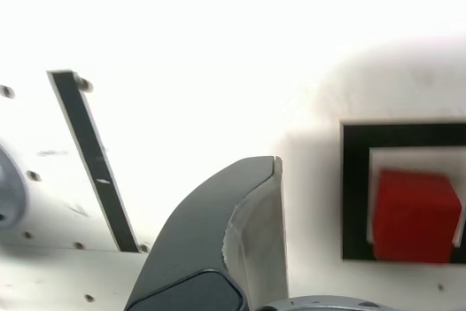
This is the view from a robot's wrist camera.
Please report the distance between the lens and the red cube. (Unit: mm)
Around 185 millimeters.
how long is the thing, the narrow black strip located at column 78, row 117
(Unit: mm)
Somewhere around 148 millimeters.
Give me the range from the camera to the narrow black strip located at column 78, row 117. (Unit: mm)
About 240 millimeters from the camera.
